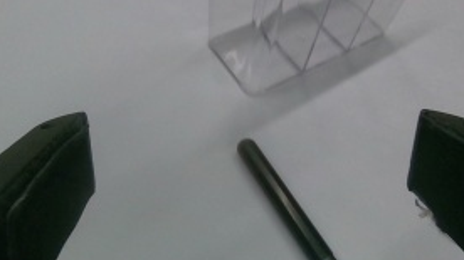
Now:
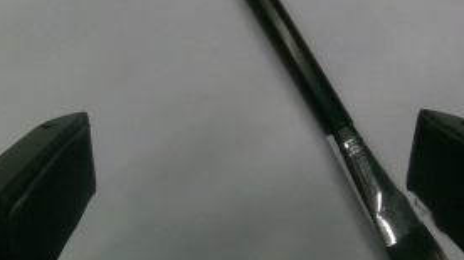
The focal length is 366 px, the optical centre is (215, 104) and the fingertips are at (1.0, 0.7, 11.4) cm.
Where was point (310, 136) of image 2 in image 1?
out of view
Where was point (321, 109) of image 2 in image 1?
[307, 242]
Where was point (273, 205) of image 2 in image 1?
out of view
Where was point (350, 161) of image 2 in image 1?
out of view
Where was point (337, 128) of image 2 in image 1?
[321, 257]
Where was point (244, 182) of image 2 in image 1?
out of view
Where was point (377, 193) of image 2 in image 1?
out of view
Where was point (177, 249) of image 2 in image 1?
out of view
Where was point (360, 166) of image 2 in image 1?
out of view
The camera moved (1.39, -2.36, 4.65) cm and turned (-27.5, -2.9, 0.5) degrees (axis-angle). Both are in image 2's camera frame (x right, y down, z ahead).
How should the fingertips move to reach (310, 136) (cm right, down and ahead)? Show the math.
Same point in image 1: out of view, so can't triangulate
Depth by eye ≈ 14.7 cm
Right of the camera = (x - centre x) * depth / focal length = (310 - 215) * 14.7 / 366 = 3.8 cm
Down from the camera = (y - centre y) * depth / focal length = (136 - 104) * 14.7 / 366 = 1.3 cm
From the fingertips = (right, down, depth) - fingertips = (3.8, 1.3, 14.7) - (1.0, 0.7, 11.4) = (2.8, 0.6, 3.3) cm
Between the fingers? no
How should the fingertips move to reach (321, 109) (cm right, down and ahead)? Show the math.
Same point in image 1: (307, 242)
Lens distortion: small
With the camera's turn undone = (307, 242) rotated by (27.5, 2.9, -0.5) degrees = (322, 60)
Shift in y = 60 - 109 = -49 px
Pixels from centre = 60 - 104 = -44 px
Depth = (focal length * move down - pixels from centre * move ahead) / shift = (366 * (-2.36) - (-44) * 4.65) / (-49) = (-863.76 - (-204.6)) / (-49) = -659.16 / (-49) = 13.5 cm
Right of the camera = (x - centre x) * depth / focal length = (321 - 215) * 13.5 / 366 = 3.9 cm
Down from the camera = (y - centre y) * depth / focal length = (109 - 104) * 13.5 / 366 = 0.2 cm
From the fingertips = (right, down, depth) - fingertips = (3.9, 0.2, 13.5) - (1.0, 0.7, 11.4) = (2.9, -0.5, 2.1) cm
Between the fingers? no
